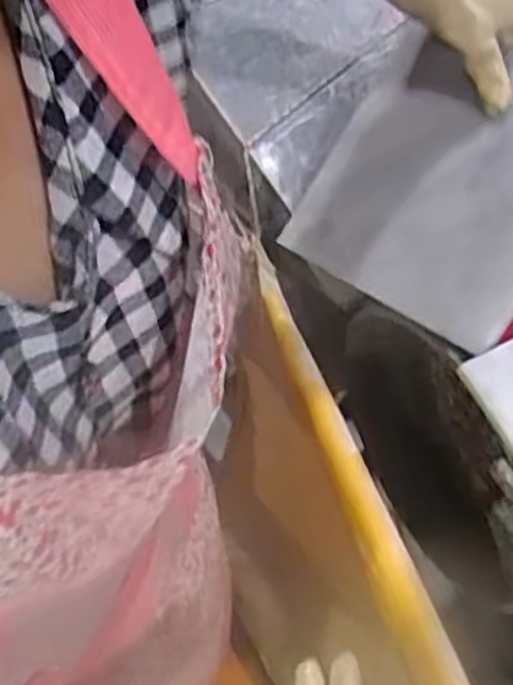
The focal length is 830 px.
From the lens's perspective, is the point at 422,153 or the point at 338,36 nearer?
the point at 422,153

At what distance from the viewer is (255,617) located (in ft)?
3.29

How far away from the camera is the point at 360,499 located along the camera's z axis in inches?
22.99

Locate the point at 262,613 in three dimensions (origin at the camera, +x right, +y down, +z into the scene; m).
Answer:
(0.007, 0.331, 0.981)

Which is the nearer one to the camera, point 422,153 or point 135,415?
point 135,415

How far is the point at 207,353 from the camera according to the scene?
262mm

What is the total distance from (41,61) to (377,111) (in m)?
0.44

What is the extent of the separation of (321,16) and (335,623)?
1.900 feet

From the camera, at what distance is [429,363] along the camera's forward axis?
779mm

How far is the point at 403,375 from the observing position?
796 mm

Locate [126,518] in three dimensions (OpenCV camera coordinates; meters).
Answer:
(-0.042, 0.057, 0.264)

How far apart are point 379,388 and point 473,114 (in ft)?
0.99

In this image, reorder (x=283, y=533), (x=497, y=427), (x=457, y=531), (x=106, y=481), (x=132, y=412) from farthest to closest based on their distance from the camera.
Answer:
(x=283, y=533), (x=457, y=531), (x=497, y=427), (x=132, y=412), (x=106, y=481)

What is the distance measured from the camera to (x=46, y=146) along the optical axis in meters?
0.25

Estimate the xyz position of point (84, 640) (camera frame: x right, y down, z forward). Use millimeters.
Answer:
(-95, 165, 448)

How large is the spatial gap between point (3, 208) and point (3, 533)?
0.09 m

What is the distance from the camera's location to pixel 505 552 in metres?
0.73

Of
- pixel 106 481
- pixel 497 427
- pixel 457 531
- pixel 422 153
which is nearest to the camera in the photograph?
pixel 106 481

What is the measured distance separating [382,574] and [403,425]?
0.862 feet

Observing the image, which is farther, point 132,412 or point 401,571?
point 401,571

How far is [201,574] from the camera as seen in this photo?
63.7 cm

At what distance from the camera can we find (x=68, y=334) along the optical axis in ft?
0.85

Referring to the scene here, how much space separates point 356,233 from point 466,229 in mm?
83
